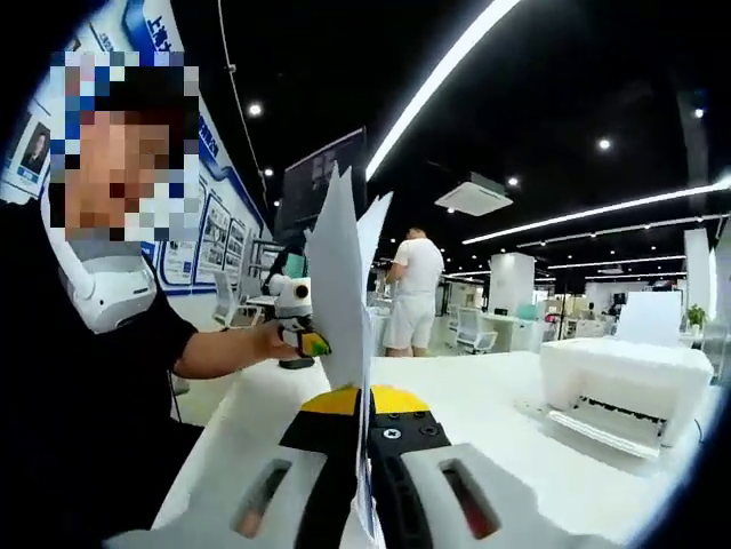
Q1. Need to know if the person at [409, 292] is further from the camera than the spot at pixel [495, 435].
Options: No | Yes
A1. Yes

Q2. Is the camera more than 0.1 m away from the spot at pixel [233, 427]?
Options: No | Yes
A2. Yes

Q3. Estimate the distance that separates the person at [409, 292] and the spot at pixel [402, 95].
Options: 4.74 m | 7.30 m | 3.07 m | 2.00 m
A3. 2.00 m

Q4. How far does the spot at pixel [254, 117] lie from the point of view of this shot?
Options: 2.35 m | 4.34 m | 1.27 m
A4. 2.35 m

Q5. If I'm looking through this camera, how far away is the spot at pixel [432, 427]?
Options: 0.11 m | 0.03 m | 0.07 m | 0.05 m
A5. 0.07 m

